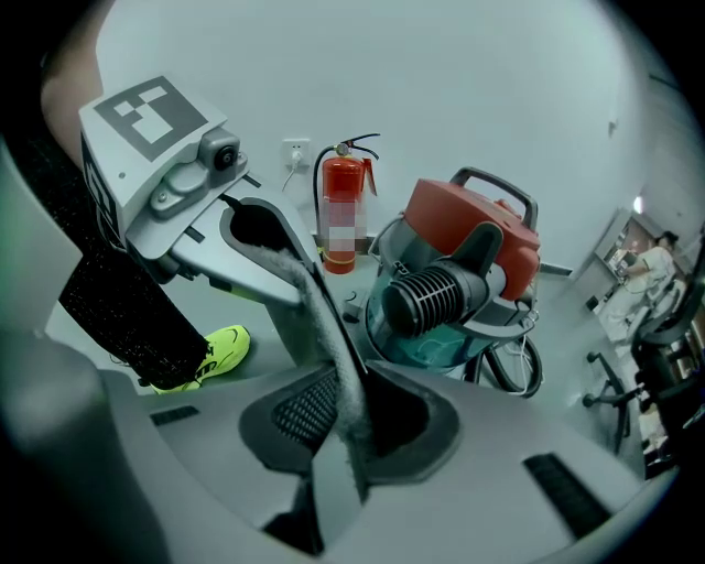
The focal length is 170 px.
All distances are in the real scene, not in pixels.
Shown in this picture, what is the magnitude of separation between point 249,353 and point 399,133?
32.69 inches

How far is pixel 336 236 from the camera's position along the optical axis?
0.556 meters

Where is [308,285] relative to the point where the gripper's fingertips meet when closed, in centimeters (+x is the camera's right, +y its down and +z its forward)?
(-2.5, -4.9, 1.2)

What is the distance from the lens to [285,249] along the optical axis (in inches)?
5.25

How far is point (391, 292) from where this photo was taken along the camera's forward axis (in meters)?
0.126

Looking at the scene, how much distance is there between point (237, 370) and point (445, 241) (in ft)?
1.877

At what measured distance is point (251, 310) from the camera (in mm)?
515

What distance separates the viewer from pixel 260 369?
15.63 inches

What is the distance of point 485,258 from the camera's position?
0.121m

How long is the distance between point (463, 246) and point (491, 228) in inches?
1.15

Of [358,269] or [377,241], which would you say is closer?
[377,241]

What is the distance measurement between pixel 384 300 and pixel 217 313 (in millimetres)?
619

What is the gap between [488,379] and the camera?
39.9 centimetres

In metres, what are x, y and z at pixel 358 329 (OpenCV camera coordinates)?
(0.018, 0.146, 0.472)

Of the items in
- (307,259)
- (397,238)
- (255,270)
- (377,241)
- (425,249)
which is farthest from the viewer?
(377,241)

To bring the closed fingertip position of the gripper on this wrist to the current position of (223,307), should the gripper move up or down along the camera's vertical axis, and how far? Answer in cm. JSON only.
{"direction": "down", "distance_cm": 4.6}

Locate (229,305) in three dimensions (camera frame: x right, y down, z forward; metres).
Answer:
(-0.439, 0.091, 0.512)

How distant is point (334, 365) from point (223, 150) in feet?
0.506

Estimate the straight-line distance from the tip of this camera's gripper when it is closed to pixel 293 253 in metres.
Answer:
0.090

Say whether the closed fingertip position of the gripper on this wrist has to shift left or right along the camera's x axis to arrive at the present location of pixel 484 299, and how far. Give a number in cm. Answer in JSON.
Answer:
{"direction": "right", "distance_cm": 13.6}

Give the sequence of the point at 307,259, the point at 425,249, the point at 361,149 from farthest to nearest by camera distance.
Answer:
1. the point at 361,149
2. the point at 425,249
3. the point at 307,259

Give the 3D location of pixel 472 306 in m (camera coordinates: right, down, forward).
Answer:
(0.106, 0.024, 0.128)

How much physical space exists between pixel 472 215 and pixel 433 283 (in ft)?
0.292

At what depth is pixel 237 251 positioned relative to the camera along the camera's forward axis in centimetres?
9.4

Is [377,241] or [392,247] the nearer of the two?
[392,247]

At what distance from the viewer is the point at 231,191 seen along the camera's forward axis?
98 millimetres

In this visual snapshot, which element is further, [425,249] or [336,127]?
[336,127]
